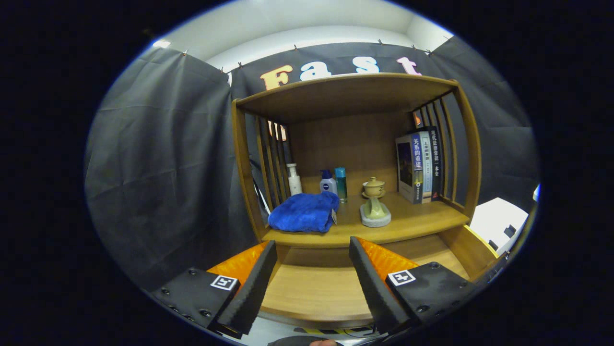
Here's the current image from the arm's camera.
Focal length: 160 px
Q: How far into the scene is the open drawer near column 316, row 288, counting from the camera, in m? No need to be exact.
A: about 0.27 meters
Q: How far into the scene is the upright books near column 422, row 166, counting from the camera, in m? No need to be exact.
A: about 0.40 meters
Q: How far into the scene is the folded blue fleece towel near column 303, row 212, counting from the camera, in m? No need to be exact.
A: about 0.40 meters
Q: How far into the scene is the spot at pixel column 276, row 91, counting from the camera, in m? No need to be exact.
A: about 0.31 meters
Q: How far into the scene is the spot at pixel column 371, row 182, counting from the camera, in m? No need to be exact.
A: about 0.58 meters
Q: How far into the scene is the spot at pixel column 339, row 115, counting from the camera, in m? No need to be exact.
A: about 0.58 meters
